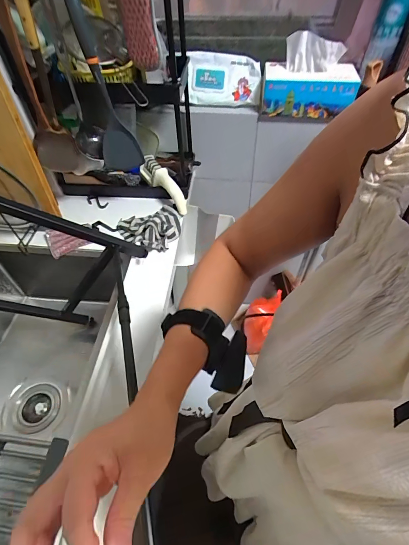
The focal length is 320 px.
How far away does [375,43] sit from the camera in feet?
2.48

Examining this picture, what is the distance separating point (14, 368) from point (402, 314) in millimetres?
1041

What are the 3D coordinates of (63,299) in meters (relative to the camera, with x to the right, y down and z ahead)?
(-0.409, 0.078, 0.918)

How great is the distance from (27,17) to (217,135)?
488 millimetres

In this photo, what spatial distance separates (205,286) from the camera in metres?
0.37

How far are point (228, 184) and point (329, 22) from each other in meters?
0.60

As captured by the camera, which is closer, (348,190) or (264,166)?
(348,190)

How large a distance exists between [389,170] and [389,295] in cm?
8.4

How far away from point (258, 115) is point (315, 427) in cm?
84.6

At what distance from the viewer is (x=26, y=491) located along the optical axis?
0.55 metres

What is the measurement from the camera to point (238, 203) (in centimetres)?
109.5

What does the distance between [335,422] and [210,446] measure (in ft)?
1.69

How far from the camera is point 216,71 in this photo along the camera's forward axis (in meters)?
0.85

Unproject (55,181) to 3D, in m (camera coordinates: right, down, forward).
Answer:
(-0.393, -0.240, 0.837)

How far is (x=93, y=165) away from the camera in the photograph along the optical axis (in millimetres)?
848

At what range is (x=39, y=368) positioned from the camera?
38.48 inches

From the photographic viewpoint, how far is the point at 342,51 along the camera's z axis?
77.9 centimetres

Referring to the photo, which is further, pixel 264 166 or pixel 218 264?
pixel 264 166

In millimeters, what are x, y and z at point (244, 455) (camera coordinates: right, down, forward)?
(53, 242, 418)

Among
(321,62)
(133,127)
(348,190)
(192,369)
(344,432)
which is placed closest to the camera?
(344,432)

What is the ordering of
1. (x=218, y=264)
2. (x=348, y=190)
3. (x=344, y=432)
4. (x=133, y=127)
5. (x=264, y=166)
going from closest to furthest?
(x=344, y=432) → (x=348, y=190) → (x=218, y=264) → (x=133, y=127) → (x=264, y=166)

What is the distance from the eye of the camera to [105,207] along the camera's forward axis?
0.88m

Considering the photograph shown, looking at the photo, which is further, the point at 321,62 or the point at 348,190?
the point at 321,62
